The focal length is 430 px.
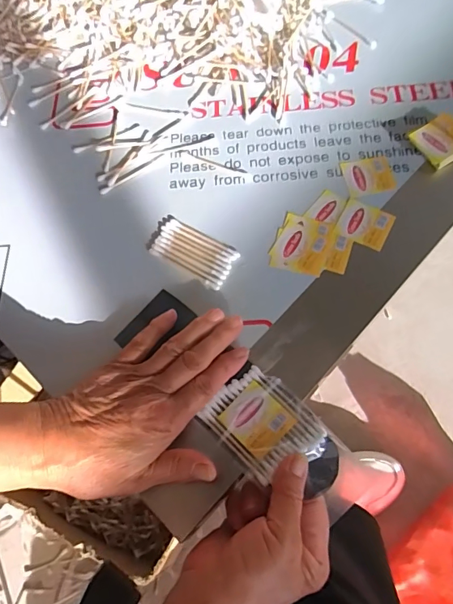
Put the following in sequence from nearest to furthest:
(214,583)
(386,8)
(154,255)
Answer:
(214,583) → (154,255) → (386,8)

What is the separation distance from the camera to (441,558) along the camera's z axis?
58.9cm

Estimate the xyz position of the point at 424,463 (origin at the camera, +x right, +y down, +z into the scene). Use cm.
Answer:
(33.0, 27.0, 71.5)

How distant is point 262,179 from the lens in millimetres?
405

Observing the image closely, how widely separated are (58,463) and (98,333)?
117 mm

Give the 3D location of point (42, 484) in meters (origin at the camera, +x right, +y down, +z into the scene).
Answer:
(-0.116, 0.115, 0.270)

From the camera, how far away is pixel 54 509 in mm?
645

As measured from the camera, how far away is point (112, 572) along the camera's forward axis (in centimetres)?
25.3

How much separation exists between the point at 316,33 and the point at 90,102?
25.6 cm

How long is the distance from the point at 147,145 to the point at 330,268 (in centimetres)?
21.8

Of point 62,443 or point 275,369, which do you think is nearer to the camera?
point 62,443

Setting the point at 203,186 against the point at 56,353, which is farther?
the point at 203,186

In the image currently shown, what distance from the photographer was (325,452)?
11.91 inches

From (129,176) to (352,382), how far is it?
558mm

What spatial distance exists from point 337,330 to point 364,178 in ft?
0.504

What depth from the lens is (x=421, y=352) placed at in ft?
2.580

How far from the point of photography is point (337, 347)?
333 millimetres

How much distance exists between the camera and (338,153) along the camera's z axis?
410 mm

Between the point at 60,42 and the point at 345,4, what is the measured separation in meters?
0.324

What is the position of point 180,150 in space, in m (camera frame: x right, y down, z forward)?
(-0.045, -0.150, 0.423)

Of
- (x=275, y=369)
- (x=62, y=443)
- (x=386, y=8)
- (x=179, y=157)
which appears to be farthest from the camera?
(x=386, y=8)

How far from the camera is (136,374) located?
0.315 m

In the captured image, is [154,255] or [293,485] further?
[154,255]
